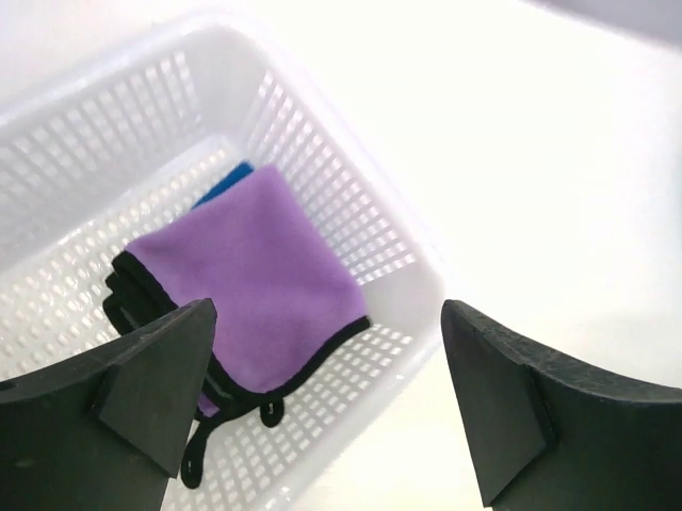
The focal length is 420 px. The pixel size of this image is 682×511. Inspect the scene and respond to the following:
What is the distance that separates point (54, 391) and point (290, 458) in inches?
8.30

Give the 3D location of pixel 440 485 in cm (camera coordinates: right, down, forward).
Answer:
(8.6, 20.1, 36.9)

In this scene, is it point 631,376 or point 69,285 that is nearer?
point 69,285

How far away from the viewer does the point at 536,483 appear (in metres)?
0.079

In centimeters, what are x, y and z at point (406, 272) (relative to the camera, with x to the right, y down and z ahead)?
(4.5, 0.7, 29.8)

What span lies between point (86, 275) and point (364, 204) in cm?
21.4

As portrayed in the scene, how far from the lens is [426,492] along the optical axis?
14.38 inches

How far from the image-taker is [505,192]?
0.430 m

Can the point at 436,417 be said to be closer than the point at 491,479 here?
No

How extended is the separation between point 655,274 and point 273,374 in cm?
45.5

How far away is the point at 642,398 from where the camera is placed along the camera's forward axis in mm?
59

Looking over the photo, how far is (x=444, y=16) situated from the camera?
43.7 cm

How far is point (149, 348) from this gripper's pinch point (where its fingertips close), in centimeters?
6.5

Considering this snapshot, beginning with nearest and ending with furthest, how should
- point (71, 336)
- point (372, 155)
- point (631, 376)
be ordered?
point (372, 155) < point (71, 336) < point (631, 376)

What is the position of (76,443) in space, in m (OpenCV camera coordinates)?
(-0.047, 0.032, 0.072)

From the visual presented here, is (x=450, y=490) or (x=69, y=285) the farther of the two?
(x=450, y=490)

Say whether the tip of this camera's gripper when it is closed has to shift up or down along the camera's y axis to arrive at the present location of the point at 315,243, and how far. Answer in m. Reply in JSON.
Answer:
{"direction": "up", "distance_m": 0.029}

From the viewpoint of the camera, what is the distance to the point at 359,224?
30.5cm

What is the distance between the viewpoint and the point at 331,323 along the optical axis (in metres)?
0.292

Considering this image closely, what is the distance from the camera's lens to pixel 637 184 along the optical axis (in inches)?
19.13

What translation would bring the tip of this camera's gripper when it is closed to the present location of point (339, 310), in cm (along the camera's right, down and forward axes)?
(0.3, 1.8, 14.5)

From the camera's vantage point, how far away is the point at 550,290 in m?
0.431

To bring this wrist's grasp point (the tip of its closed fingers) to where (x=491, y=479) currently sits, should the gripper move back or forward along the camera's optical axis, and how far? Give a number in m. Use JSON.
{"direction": "back", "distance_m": 0.049}

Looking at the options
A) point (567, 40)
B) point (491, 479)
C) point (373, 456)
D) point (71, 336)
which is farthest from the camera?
point (567, 40)

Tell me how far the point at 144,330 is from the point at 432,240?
0.687 feet

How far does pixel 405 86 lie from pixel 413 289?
0.225 metres

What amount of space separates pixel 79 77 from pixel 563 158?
17.82 inches
